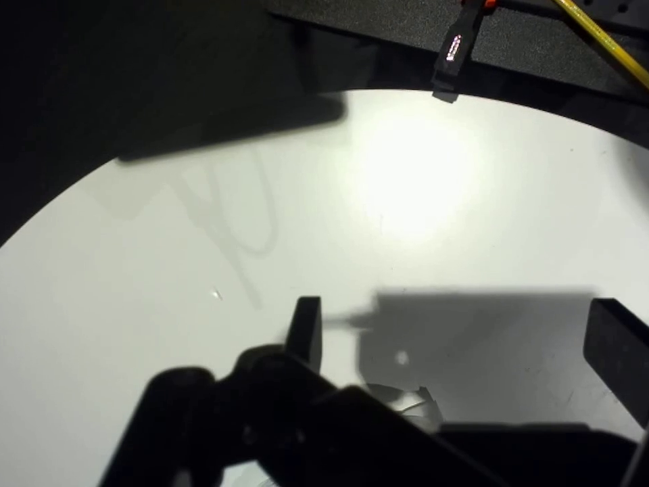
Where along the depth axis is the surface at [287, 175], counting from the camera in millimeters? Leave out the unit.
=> 438
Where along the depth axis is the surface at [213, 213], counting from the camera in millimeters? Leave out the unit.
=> 454
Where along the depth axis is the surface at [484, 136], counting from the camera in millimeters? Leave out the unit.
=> 400
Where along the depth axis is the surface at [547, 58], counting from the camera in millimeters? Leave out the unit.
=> 392
